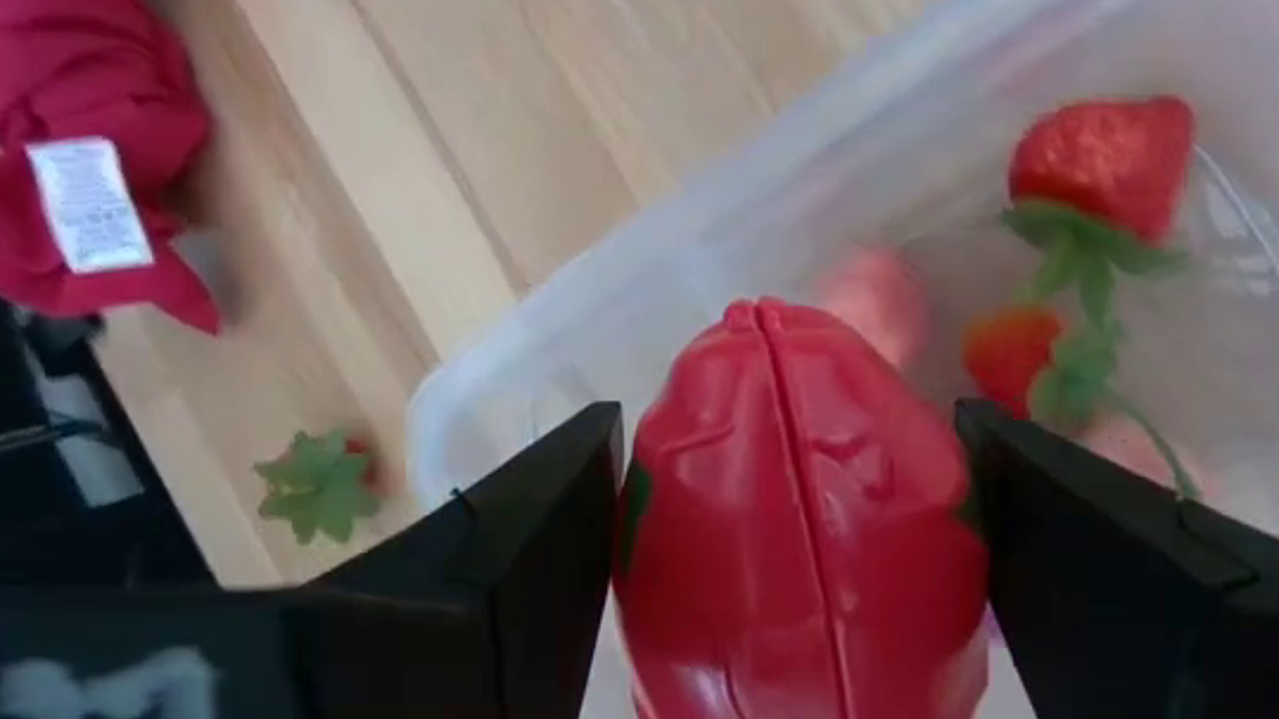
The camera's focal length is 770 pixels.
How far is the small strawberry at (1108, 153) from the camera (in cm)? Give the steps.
Real span: about 2.9 cm
Edges: (1029, 128), (1185, 178)
Span in pixels = sqrt((1185 - 1029)^2 + (178 - 128)^2) = 164 px
Depth = focal length * real span / span in pixels = 770 * 2.9 / 164 = 13.6 cm
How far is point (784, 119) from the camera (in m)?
0.191
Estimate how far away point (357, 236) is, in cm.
26.2
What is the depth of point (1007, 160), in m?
0.171
